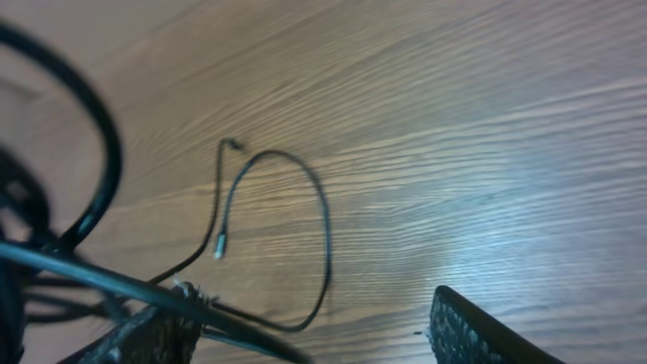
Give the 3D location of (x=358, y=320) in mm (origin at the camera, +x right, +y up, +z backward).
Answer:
(35, -130, -304)

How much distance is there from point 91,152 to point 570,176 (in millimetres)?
756

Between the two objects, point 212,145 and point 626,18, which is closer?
point 626,18

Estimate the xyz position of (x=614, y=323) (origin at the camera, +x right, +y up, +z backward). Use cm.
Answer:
(20.1, -9.7, -22.2)

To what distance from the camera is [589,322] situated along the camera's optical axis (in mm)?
228

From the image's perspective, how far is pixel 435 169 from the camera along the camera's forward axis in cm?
31.1

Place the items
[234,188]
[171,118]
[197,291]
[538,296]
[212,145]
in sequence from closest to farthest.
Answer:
[538,296] → [197,291] → [234,188] → [212,145] → [171,118]

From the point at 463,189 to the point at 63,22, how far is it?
31.85 inches

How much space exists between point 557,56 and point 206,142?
0.429 meters

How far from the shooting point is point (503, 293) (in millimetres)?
257

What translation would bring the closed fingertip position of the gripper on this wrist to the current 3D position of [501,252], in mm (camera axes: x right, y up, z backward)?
(148, -24, -171)

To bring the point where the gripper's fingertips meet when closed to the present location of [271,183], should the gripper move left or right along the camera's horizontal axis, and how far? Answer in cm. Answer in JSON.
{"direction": "left", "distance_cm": 6.0}

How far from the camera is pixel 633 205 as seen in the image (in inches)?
9.26

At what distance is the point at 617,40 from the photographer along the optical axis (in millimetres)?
271

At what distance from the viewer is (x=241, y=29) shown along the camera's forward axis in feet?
1.727

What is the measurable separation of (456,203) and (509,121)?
0.289 feet

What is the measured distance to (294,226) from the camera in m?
0.367

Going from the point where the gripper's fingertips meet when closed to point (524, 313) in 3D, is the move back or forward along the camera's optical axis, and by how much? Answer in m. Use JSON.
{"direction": "forward", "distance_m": 0.151}

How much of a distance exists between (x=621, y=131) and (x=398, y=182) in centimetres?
17.7

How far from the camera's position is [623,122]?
25.3 cm

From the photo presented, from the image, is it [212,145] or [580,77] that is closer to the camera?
[580,77]

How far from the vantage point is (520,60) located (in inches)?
11.97

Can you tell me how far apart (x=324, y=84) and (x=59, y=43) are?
0.670 m

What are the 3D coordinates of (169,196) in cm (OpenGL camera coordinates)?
(-22.6, -2.4, -48.8)

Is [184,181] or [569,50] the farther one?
[184,181]

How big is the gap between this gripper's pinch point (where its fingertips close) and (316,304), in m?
0.250

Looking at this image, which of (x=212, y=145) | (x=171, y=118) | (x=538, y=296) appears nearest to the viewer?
(x=538, y=296)
